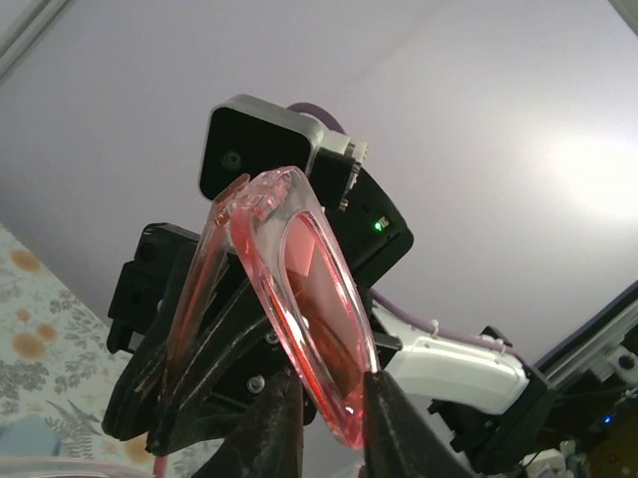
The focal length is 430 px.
What's the depth of the spot at 538,187 in this frame? Give it in m.
Approximately 0.711 m.

Give the depth of the spot at 213,190 relative to the camera. Give it in m.
It's 0.183 m away.

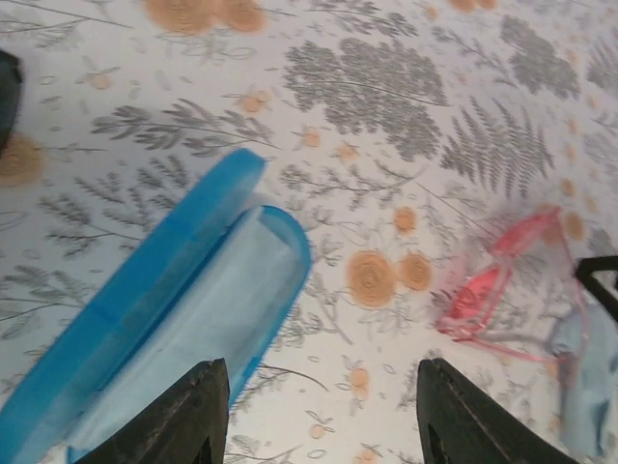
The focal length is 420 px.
What's the depth of the spot at 566,19 in this frame? Give it in m.
Approximately 0.490 m.

Give the depth of the spot at 467,395 relative to the camera. Give it in m.
It's 0.071 m away.

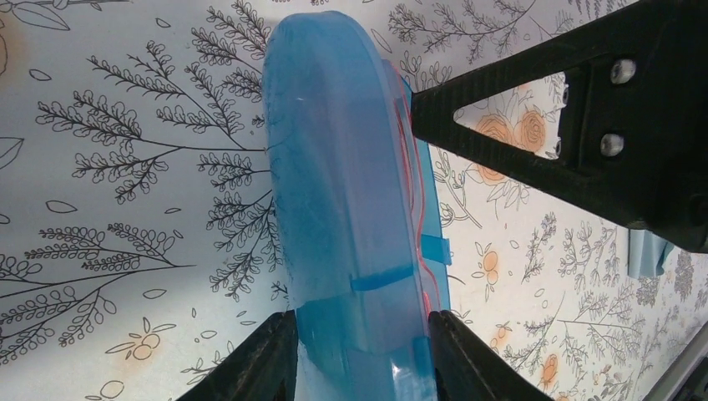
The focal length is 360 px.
What's the depth of the spot at 495,134 in this frame? Give it in m.
Approximately 0.209 m.

Give the depth of the spot at 91,357 relative to the camera. Give it in m.
It's 0.109 m away.

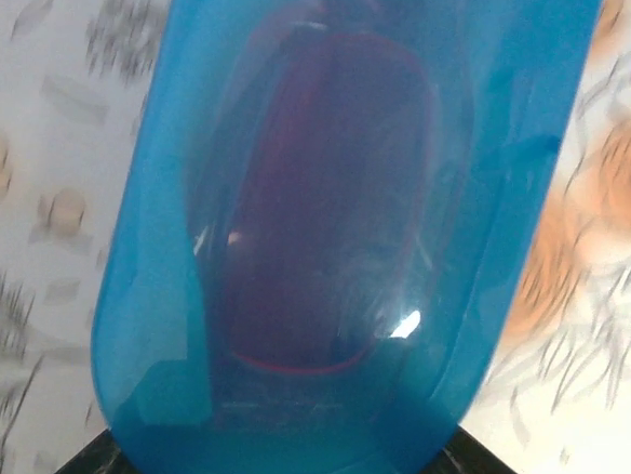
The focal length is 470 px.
What's the depth of the spot at 614,225 in this frame? Give it in m.
Approximately 0.106 m.

Give the depth of the spot at 417,105 relative to the camera. Give it in m.
It's 0.093 m away.

